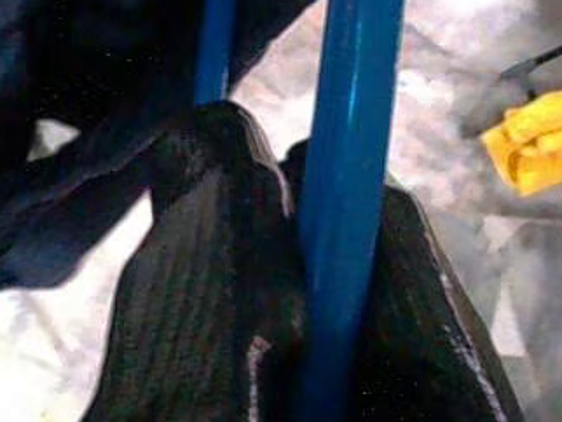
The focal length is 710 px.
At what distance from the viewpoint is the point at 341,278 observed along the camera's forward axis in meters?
0.065

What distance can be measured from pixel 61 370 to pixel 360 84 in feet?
2.616

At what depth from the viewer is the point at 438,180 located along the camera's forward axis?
1.086 meters

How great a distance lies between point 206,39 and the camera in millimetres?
127

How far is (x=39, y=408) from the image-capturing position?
77.6cm

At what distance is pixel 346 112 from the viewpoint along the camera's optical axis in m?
0.066

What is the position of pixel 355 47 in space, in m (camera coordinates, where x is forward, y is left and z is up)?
(0.067, -0.007, 0.016)

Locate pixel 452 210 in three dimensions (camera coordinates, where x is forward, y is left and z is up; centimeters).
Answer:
(107.8, -25.3, 0.3)

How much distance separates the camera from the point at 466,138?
44.74 inches

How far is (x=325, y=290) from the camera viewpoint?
6.4 centimetres

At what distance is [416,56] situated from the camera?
1158 millimetres

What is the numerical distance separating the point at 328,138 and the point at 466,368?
0.92 inches

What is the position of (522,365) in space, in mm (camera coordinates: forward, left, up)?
(1040, -335, -213)

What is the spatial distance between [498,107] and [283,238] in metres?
1.193

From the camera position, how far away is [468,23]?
48.72 inches

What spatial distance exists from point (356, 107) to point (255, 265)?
0.058 feet
